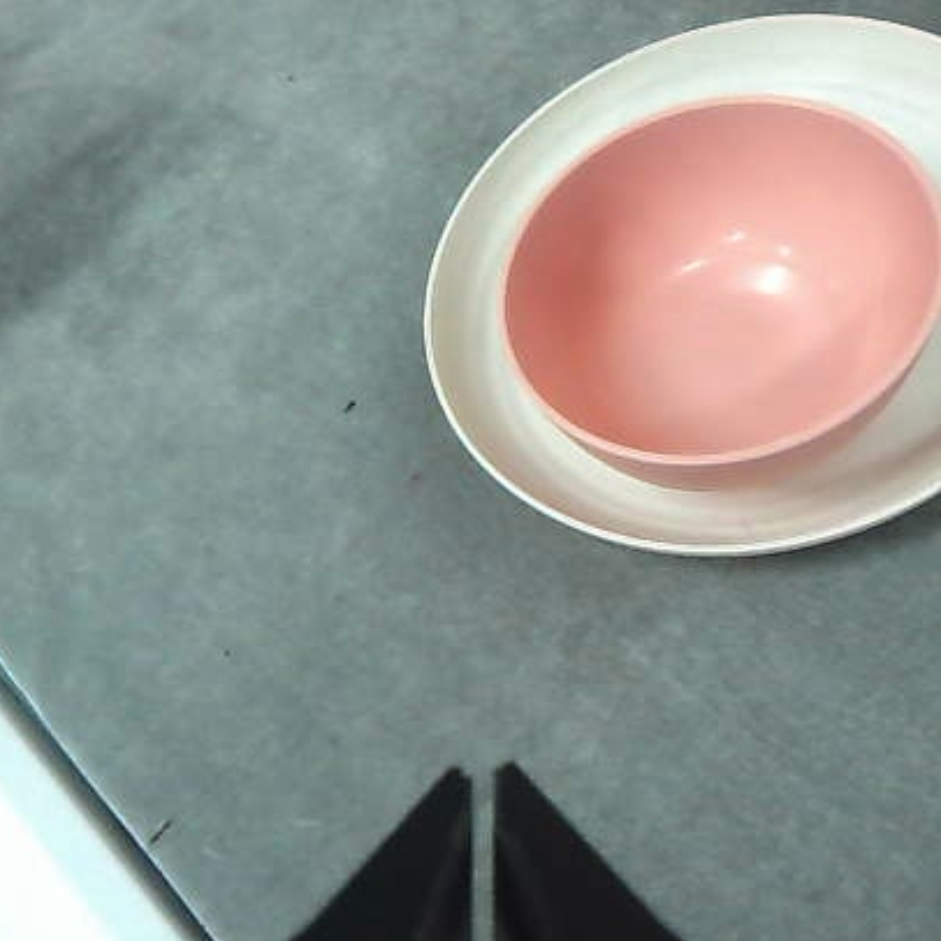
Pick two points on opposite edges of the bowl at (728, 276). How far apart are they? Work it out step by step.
Physical size ≈ 12.4 cm
Opposite edges: (518, 369), (937, 192)
Size in pixels = √((937 - 518)² + (369 - 192)²) = 455 px
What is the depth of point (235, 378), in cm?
39.9
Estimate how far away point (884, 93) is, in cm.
35.1
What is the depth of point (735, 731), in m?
0.289
